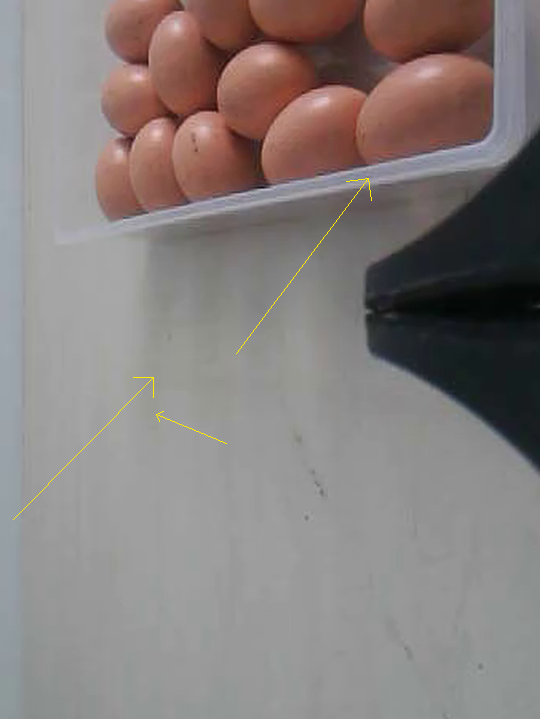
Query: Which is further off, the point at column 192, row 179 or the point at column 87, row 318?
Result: the point at column 87, row 318
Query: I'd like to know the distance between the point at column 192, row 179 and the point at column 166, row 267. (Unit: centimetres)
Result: roughly 10.4 centimeters
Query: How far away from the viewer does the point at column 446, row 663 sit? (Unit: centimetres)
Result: roughly 31.5 centimeters
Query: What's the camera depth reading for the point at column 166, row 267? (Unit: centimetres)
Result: roughly 47.3 centimeters
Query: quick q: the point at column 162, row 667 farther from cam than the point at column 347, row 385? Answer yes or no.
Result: yes
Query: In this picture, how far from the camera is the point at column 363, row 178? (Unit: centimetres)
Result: roughly 27.1 centimeters
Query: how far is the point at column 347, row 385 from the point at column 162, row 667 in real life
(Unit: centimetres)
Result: roughly 22.6 centimeters
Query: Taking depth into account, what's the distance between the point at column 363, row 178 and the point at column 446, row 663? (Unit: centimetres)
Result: roughly 18.7 centimeters
